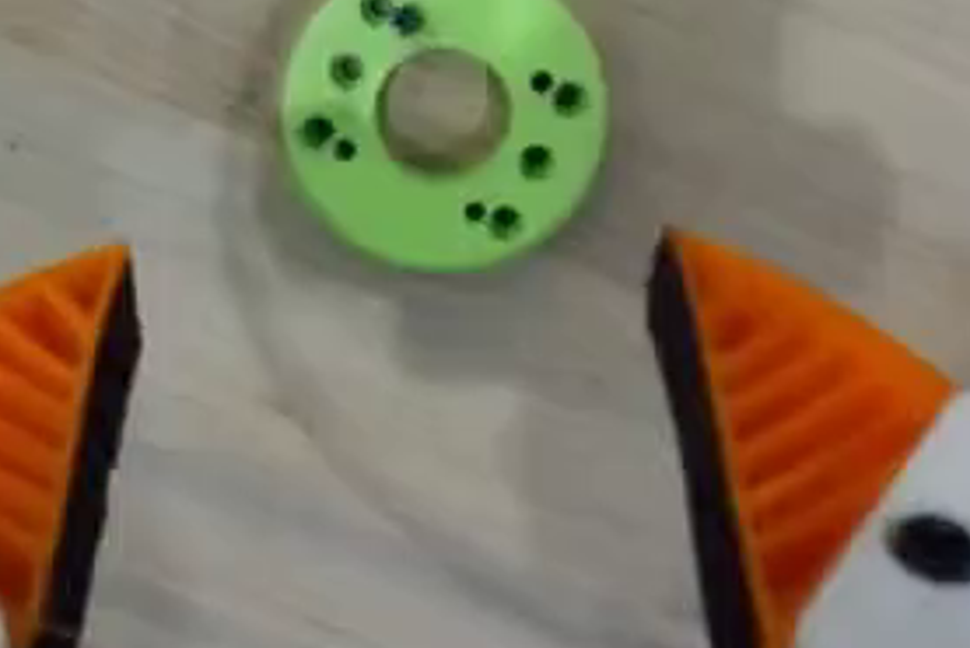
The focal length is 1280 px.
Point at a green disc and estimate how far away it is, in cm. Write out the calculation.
Pixel: (446, 110)
Edge pixels: (281, 110), (607, 110)
Apparent size = 607 - 281 = 326 px
Real size ≈ 8.9 cm
Distance from the camera = focal length × real size / apparent size = 1280 × 8.9 / 326 = 34.9 cm
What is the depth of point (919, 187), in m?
0.362
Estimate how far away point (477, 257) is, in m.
0.357
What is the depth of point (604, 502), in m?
0.390
